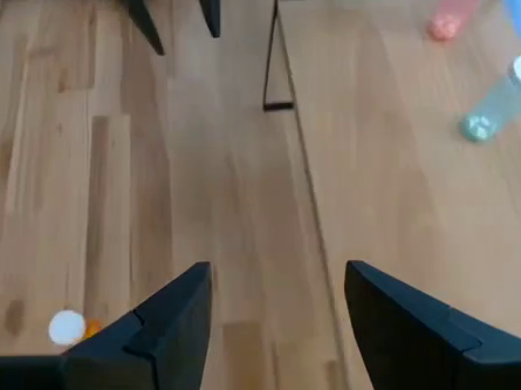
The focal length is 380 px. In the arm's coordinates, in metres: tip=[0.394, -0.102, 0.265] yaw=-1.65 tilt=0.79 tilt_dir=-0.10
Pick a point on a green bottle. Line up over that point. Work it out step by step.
Green bottle: pixel (505, 100)
Where the gripper would land: (252, 350)
Gap right in the image ≈ 0.151 m
Gap up in the image ≈ 0.133 m
Image right, in the arm's axes = (cos(yaw), sin(yaw)) = (cos(-1.65), sin(-1.65)) = (-0.079, -0.997)
Image up, in the arm's axes = (-sin(yaw), cos(yaw)) = (0.997, -0.079)
Move = gap right × image right + gap up × image up = 0.151 × (-0.079, -0.997) + 0.133 × (0.997, -0.079) = (0.121, -0.161) m
New position = tip + move = (0.394, -0.102) + (0.121, -0.161) = (0.515, -0.263) m
Length of the move = √(0.121² + (-0.161)²) = 0.201 m
Already lined up (within 0.02 m)? 0.201 ≥ 0.02, so no
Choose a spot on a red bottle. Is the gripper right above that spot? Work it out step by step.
Red bottle: pixel (447, 24)
Where the gripper would land: (252, 350)
Gap right in the image ≈ 0.148 m
Gap up in the image ≈ 0.230 m
Image right, in the arm's axes = (cos(yaw), sin(yaw)) = (cos(-1.65), sin(-1.65)) = (-0.079, -0.997)
Image up, in the arm's axes = (-sin(yaw), cos(yaw)) = (0.997, -0.079)
Move = gap right × image right + gap up × image up = 0.148 × (-0.079, -0.997) + 0.230 × (0.997, -0.079) = (0.218, -0.166) m
New position = tip + move = (0.394, -0.102) + (0.218, -0.166) = (0.612, -0.268) m
Length of the move = √(0.218² + (-0.166)²) = 0.274 m
Lined up (within 0.02 m)? 0.274 ≥ 0.02, so no
